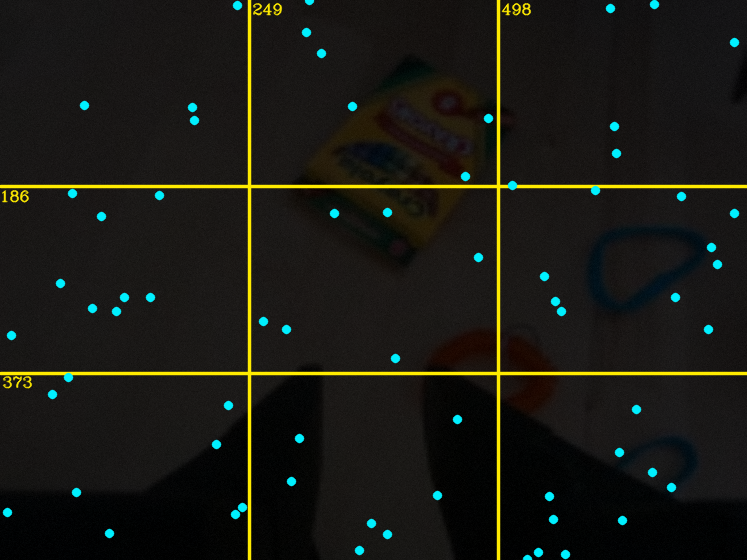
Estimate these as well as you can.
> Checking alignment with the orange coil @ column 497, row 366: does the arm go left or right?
Right
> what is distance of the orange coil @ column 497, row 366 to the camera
~9.3 in
